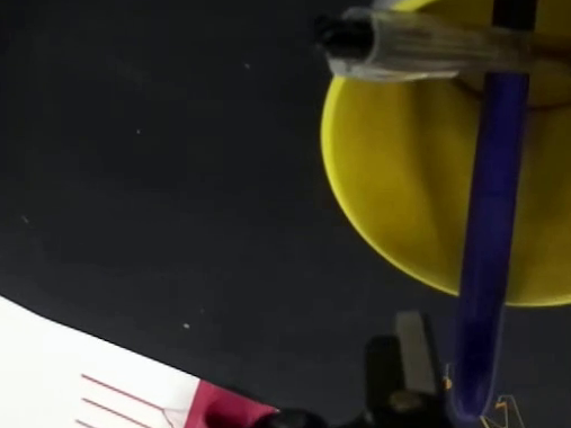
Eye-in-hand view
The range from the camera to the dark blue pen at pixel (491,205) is 0.175 m.
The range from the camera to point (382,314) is 0.354 m.
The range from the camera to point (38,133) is 0.349 m.
